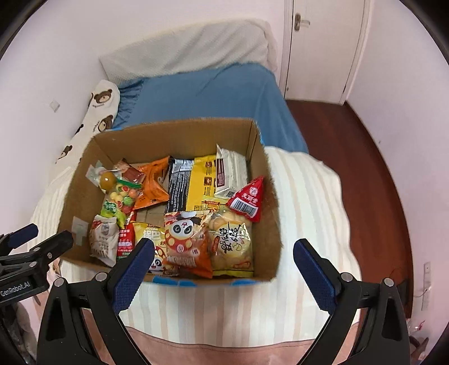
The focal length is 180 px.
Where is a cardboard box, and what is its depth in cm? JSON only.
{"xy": [190, 138], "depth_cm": 34.0}
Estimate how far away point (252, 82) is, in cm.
113.7
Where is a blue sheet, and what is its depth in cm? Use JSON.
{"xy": [245, 90], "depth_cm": 109.7}
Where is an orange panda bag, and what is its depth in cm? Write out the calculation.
Position in the image: (186, 228)
Opposite edges: (166, 245), (208, 244)
Apparent size = √((208 − 166)² + (245 − 244)²) = 42 px
Actual size ≈ 6.4 cm
Distance = focal length × actual size ÷ apparent size = 180 × 6.4 ÷ 42 = 27.4 cm
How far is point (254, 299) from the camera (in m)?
0.274
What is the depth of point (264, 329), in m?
0.247
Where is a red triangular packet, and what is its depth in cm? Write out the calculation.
Position in the image: (245, 202)
Opposite edges: (233, 196), (261, 199)
Apparent size = √((261 − 233)² + (199 − 196)²) = 28 px
Actual size ≈ 4.6 cm
Distance = focal length × actual size ÷ apparent size = 180 × 4.6 ÷ 28 = 29.6 cm
